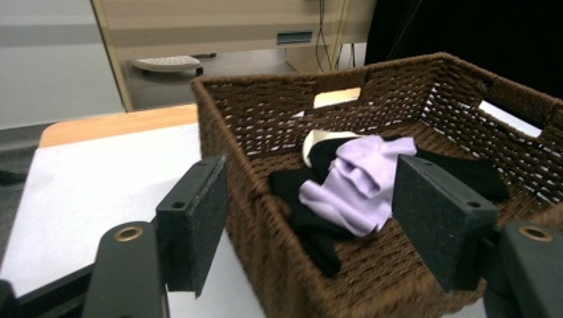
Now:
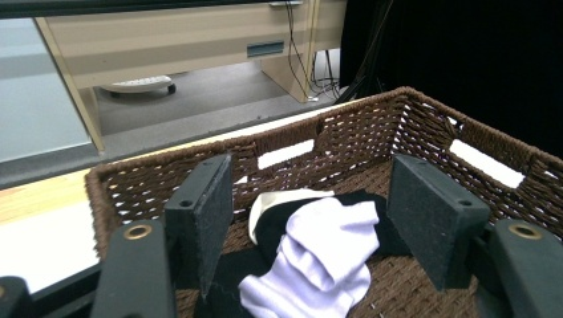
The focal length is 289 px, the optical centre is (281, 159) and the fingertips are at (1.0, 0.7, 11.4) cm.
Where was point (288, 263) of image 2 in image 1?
[341, 175]
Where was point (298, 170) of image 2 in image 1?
[344, 114]
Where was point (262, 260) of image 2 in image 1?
[316, 176]
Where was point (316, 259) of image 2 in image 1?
[365, 173]
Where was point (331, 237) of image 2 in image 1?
[376, 161]
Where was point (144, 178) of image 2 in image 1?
[229, 94]
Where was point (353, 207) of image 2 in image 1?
[394, 142]
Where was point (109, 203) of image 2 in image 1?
[215, 106]
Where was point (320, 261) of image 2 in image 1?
[368, 174]
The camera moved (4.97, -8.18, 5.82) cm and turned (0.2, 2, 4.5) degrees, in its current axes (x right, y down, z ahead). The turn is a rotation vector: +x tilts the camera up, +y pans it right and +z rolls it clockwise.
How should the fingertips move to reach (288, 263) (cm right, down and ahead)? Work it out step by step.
Same point in image 1: (341, 175)
Lens distortion: small
Without the rotation = (341, 175) rotated by (-0.2, -2, -4.5) degrees = (332, 172)
Disparity in y = 172 − 263 = -91 px
Pixels from centre = 172 − 159 = 13 px
Depth = (focal length × move down − pixels from centre × move ahead) ÷ disparity = (289 × (-8.18) − 13 × 5.82) ÷ (-91) = (-2364.02 − 75.66) ÷ (-91) = -2439.68 ÷ (-91) = 26.8 cm
Right of the camera = (x − centre x) × depth ÷ focal length = (288 − 281) × 26.8 ÷ 289 = 0.6 cm
Down from the camera = (y − centre y) × depth ÷ focal length = (263 − 159) × 26.8 ÷ 289 = 9.6 cm
From the fingertips = (right, down, depth) − fingertips = (0.6, 9.6, 26.8) − (1.0, 0.7, 11.4) = (-0.4, 8.9, 15.4) cm
If I closed now, would that point be between the fingertips? no
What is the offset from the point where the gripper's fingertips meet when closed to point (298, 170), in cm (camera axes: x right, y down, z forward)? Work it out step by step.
Same point in image 1: (344, 114)
Lens distortion: small
Without the rotation = (344, 114) rotated by (-0.2, -2, -4.5) degrees = (330, 111)
Disparity in y = 111 − 170 = -59 px
Pixels from centre = 111 − 159 = -48 px
Depth = (focal length × move down − pixels from centre × move ahead) ÷ disparity = (289 × (-8.18) − (-48) × 5.82) ÷ (-59) = (-2364.02 − (-279.36)) ÷ (-59) = -2084.66 ÷ (-59) = 35.3 cm
Right of the camera = (x − centre x) × depth ÷ focal length = (298 − 281) × 35.3 ÷ 289 = 2.1 cm
Down from the camera = (y − centre y) × depth ÷ focal length = (170 − 159) × 35.3 ÷ 289 = 1.3 cm
From the fingertips = (right, down, depth) − fingertips = (2.1, 1.3, 35.3) − (1.0, 0.7, 11.4) = (1.1, 0.6, 23.9) cm
If I closed now, would that point be between the fingertips? no
